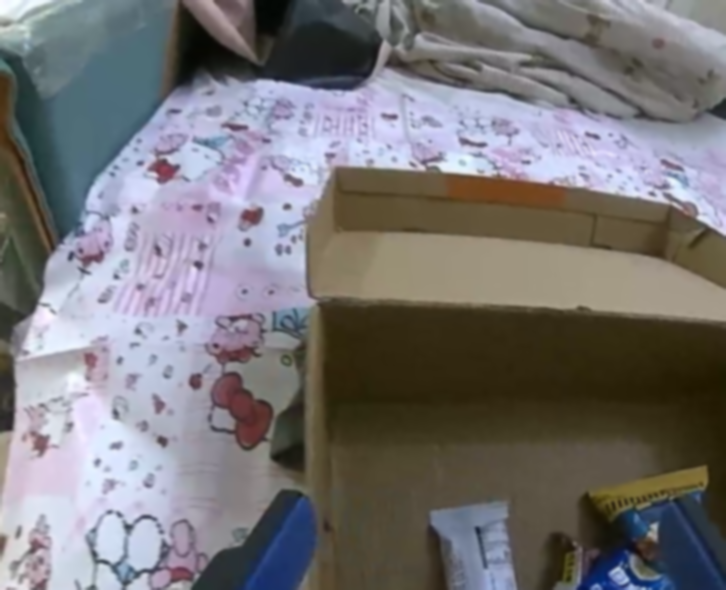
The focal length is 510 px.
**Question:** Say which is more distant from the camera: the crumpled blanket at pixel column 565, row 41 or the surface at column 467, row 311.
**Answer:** The crumpled blanket at pixel column 565, row 41 is more distant.

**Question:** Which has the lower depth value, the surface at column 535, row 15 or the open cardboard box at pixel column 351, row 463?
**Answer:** The open cardboard box at pixel column 351, row 463 is nearer.

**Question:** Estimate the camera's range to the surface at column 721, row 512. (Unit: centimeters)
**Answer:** Depth: 25.8 centimetres.

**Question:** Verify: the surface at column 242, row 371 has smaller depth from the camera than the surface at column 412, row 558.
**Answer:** no

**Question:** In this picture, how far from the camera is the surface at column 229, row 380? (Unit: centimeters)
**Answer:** 34.9 centimetres, roughly.

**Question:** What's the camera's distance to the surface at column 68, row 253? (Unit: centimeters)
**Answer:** About 43.3 centimetres.

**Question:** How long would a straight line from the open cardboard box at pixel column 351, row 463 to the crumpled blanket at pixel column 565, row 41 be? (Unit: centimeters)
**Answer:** ~87.8 centimetres

